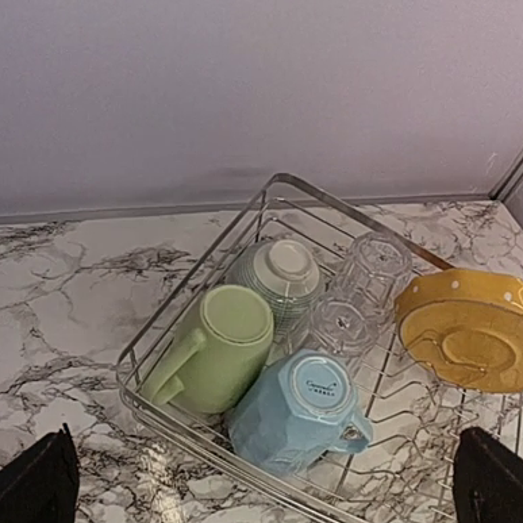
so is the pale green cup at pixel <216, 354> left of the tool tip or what Yes.
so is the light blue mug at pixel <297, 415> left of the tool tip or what No.
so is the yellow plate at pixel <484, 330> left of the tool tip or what No.
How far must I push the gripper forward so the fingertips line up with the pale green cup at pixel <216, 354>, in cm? Roughly 19.6 cm.
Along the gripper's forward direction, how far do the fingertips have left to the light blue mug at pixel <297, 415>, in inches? Roughly 5.8 in.
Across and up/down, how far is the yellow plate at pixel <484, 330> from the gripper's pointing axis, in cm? 21.1 cm to the right, 16.5 cm down.
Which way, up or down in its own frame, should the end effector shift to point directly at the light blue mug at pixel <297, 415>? Down.
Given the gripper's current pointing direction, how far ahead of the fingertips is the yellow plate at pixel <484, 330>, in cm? Roughly 25.0 cm.
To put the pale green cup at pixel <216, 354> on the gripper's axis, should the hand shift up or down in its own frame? Down.
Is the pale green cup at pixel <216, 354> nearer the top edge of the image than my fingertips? Yes.
